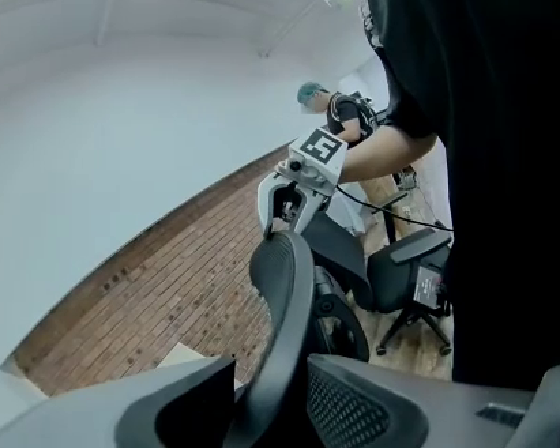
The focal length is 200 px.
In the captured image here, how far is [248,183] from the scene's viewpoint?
1.914m

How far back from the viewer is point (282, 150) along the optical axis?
242.5cm

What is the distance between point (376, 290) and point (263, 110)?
2.180m

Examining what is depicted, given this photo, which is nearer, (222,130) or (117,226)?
(117,226)

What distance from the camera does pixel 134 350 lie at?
0.907m

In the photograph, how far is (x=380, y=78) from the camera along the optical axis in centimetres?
380.8

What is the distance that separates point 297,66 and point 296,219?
417.0 centimetres

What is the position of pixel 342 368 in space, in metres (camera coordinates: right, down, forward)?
(0.027, 0.059, 0.071)

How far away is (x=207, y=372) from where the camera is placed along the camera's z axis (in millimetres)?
69

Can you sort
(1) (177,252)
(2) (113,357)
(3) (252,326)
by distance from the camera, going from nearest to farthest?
1. (2) (113,357)
2. (1) (177,252)
3. (3) (252,326)

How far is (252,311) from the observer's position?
154.6cm

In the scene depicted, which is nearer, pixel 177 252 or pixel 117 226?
pixel 117 226

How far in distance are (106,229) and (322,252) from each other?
1174 millimetres

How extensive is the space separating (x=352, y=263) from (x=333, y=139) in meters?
0.783

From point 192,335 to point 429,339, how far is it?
151.3 centimetres

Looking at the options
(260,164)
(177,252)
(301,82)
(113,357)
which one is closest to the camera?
(113,357)

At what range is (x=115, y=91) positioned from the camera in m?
1.163

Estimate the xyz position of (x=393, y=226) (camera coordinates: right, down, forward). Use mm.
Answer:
(718, 2, 1234)

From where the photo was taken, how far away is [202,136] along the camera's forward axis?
1604 mm

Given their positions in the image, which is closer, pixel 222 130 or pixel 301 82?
pixel 222 130

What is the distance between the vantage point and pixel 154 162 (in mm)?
1271

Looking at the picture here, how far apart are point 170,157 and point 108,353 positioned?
4.419 ft

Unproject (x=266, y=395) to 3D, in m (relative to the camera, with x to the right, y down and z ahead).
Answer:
(-0.005, 0.078, 0.074)
